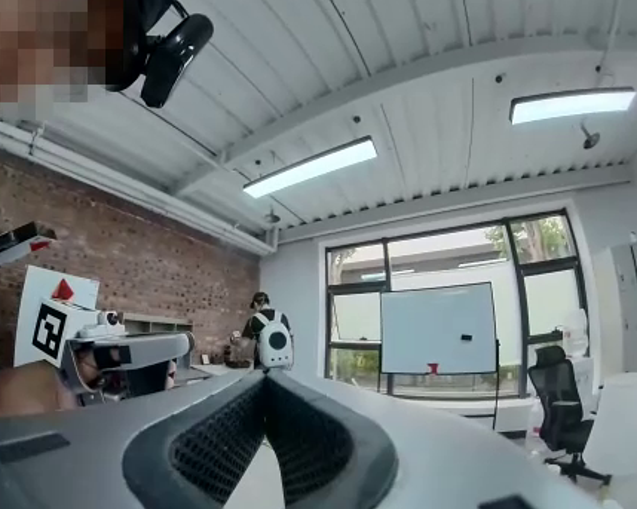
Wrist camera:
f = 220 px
In the real scene, the point at (429, 355) and the point at (112, 144) are separated by 390 cm, point to point.
The point at (311, 230) lies at roughly 352 cm from the camera.
The range from the camera to the point at (345, 207) is 316 cm.
The depth at the point at (213, 313) is 277 cm.
Measured from the camera, the point at (392, 319) is 245 cm away.
